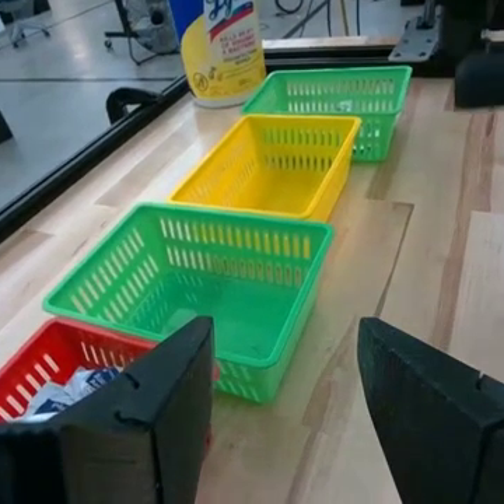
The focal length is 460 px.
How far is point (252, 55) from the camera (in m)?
0.58
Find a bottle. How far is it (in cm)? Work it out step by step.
Position in the image: (216, 23)
Edge pixels: (183, 55), (260, 44)
Apparent size = √((260 − 183)² + (55 − 44)²) = 78 px
True size ≈ 9.9 cm
Distance = focal length × true size ÷ apparent size = 460 × 9.9 ÷ 78 = 58.4 cm
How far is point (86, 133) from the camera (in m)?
2.82
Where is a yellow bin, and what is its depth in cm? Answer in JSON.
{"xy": [275, 168], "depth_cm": 44.5}
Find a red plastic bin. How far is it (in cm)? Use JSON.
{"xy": [69, 345], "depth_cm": 26.1}
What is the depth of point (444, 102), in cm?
50.9
